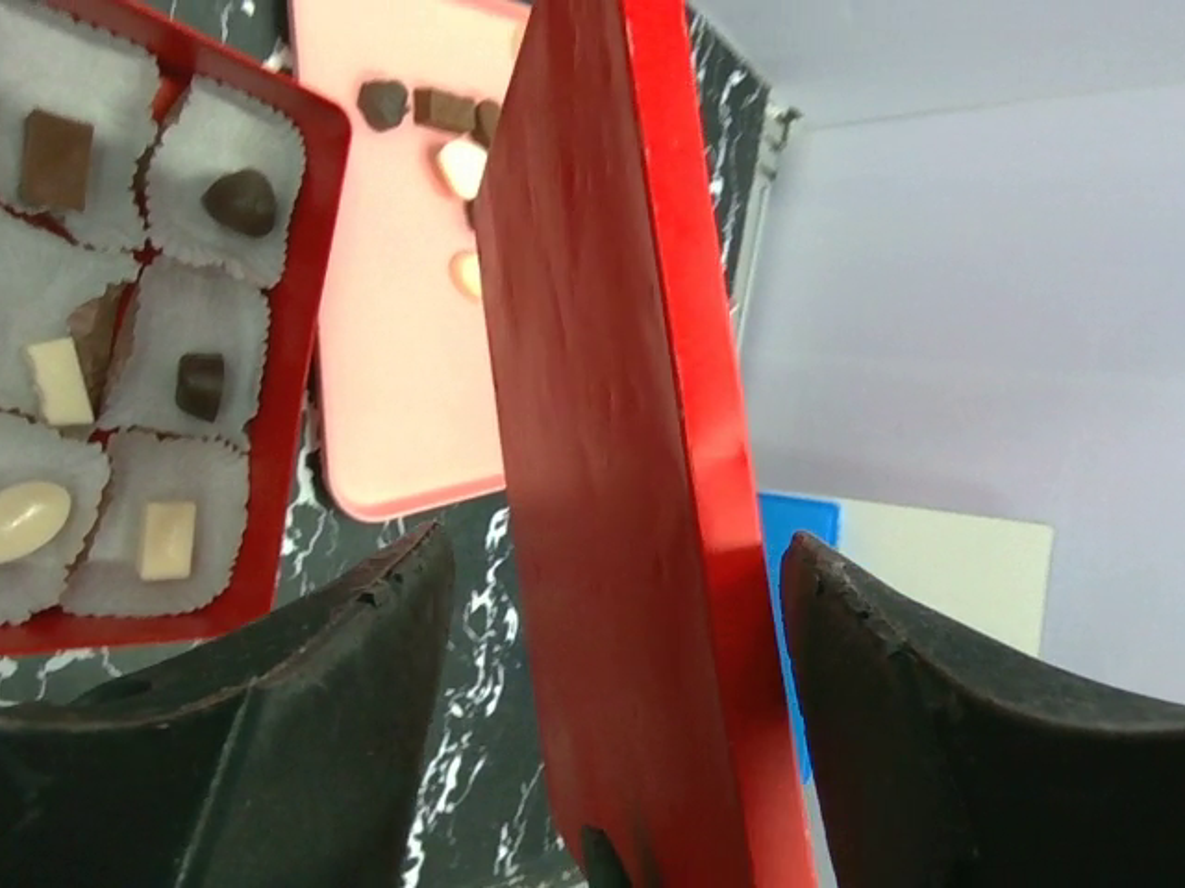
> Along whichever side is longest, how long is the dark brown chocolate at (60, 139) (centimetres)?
About 3.6 cm, I think.
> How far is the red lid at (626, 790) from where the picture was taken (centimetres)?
Maybe 17.3 cm.
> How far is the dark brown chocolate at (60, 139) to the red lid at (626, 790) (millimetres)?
About 332 mm, straight-line.
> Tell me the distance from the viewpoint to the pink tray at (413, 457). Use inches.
19.3 in or so.
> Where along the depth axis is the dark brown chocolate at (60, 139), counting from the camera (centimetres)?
Estimated at 31.5 cm.
